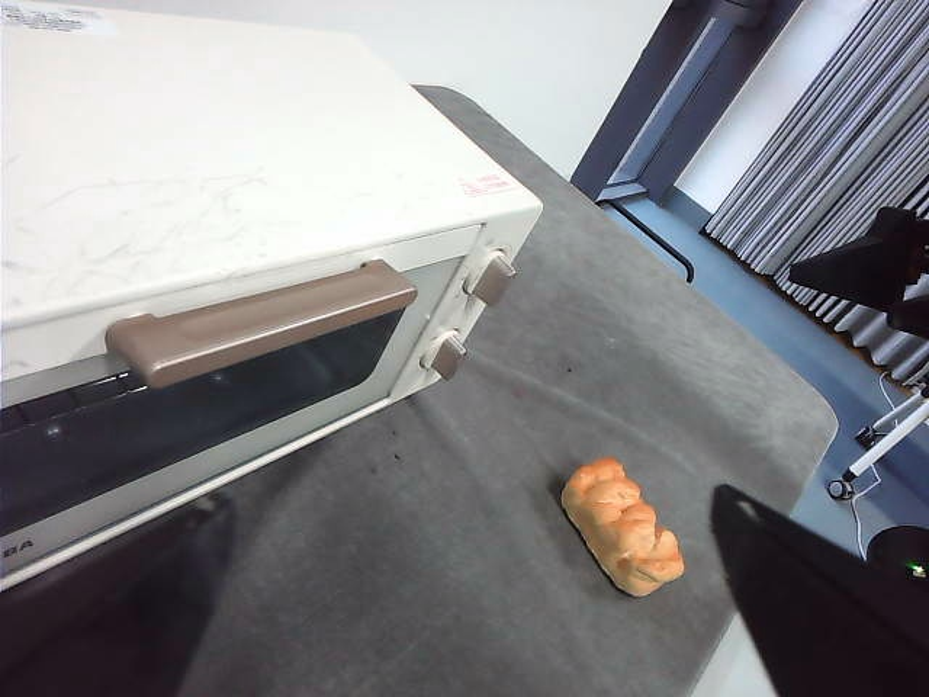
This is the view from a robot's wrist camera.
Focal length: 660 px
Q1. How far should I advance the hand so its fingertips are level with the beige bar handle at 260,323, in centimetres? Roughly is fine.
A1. That'd be 14 cm.

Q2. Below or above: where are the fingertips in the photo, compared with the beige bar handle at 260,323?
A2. The fingertips appear below the beige bar handle at 260,323 in the photo.

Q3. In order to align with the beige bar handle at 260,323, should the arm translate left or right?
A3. Left, judging by the image.

